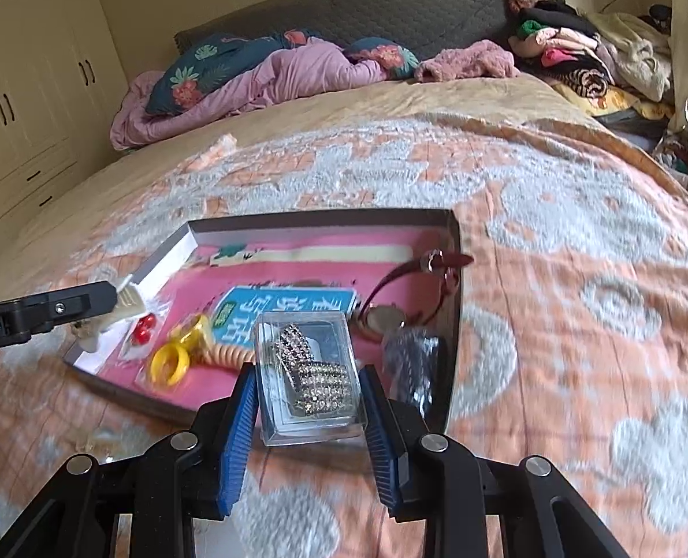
pixel (509, 383) distance to camera: 196 mm
more distant of the red-strapped watch located at (404, 289) / pixel (126, 153): pixel (126, 153)
deeper of pixel (385, 436) and the pink quilt located at (254, 75): the pink quilt located at (254, 75)
pixel (549, 82) depth value: 1139 mm
camera range to pixel (178, 42): 1853 mm
nearest pick (pixel (477, 102), pixel (269, 49)): pixel (477, 102)
range pixel (269, 49) to the pink quilt located at (254, 75): 188 mm
